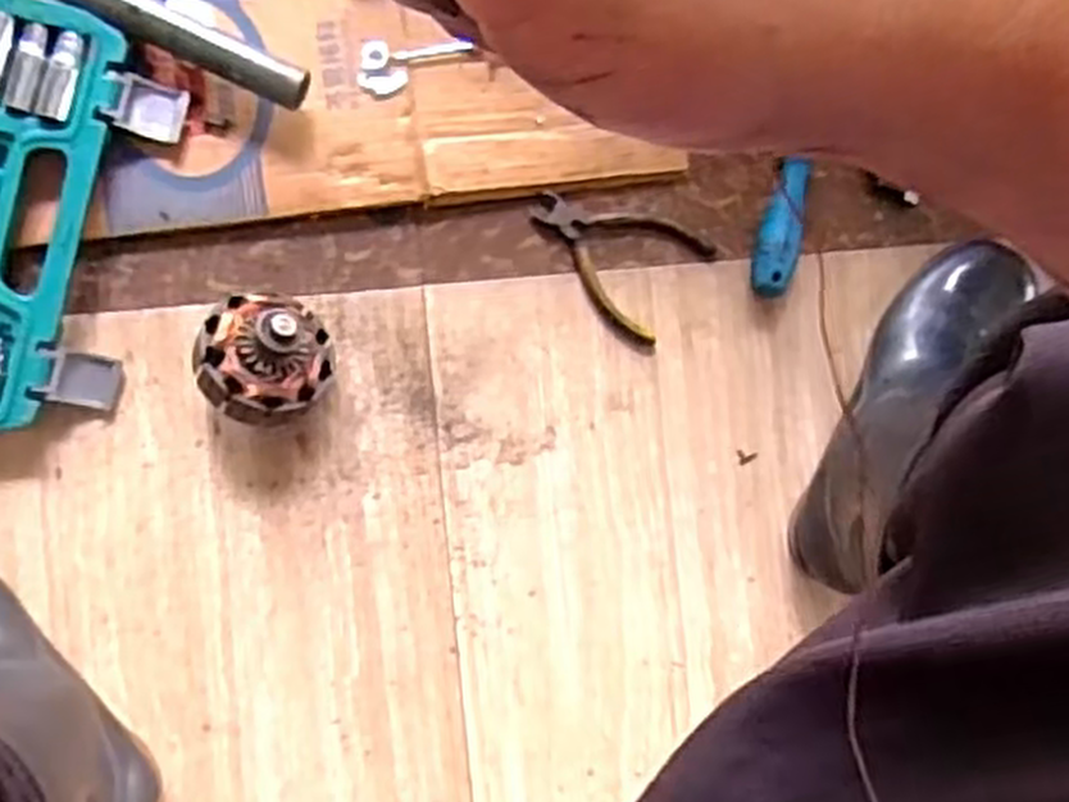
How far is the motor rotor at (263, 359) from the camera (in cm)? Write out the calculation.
Opposite edges: (192, 359), (335, 359)
Real span across the view ≈ 8.5 cm
Apparent span = 335 - 192 = 143 px
Focal length ≈ 1030 px
Depth = focal length · real span / apparent span = 1030 · 8.5 / 143 = 61.2 cm
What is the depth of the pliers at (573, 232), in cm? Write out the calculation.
Opposite edges: (529, 214), (717, 253)
Real span across the view ≈ 12.4 cm
Apparent span = √((717 - 529)² + (253 - 214)²) = 192 px
Depth = focal length · real span / apparent span = 1030 · 12.4 / 192 = 66.5 cm
